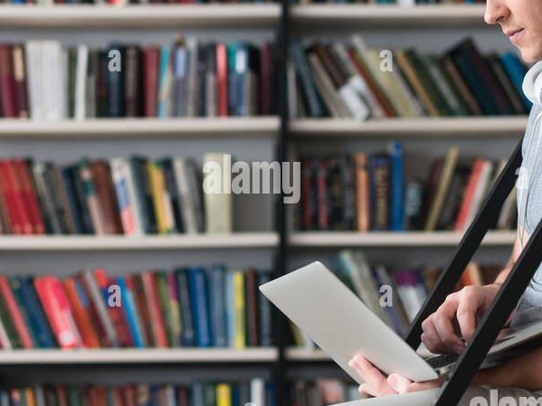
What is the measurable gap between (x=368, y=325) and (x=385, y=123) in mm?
1791

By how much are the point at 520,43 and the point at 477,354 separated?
0.50 metres

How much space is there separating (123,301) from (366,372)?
1770 millimetres

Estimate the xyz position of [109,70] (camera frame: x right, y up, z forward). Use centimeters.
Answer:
(-49, 41, 313)

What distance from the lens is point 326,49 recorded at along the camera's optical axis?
3.16 metres

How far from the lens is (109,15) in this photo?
3112 mm

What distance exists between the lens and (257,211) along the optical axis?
334cm

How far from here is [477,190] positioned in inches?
124

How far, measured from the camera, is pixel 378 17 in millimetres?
3163

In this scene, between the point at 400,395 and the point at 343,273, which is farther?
the point at 343,273

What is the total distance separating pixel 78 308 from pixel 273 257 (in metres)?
0.64

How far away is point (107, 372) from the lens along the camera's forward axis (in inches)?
128

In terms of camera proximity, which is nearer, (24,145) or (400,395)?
(400,395)

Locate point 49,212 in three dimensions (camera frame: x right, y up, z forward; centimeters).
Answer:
(-67, -3, 309)

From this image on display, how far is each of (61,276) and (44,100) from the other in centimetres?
58

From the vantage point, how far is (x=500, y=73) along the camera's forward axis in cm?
319

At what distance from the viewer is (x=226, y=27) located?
10.9 feet

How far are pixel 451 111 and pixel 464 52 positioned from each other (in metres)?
0.19

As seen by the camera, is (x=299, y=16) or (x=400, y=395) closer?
(x=400, y=395)

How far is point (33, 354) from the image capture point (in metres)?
3.00

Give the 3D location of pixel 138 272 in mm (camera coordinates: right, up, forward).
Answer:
(-408, -215, 3149)
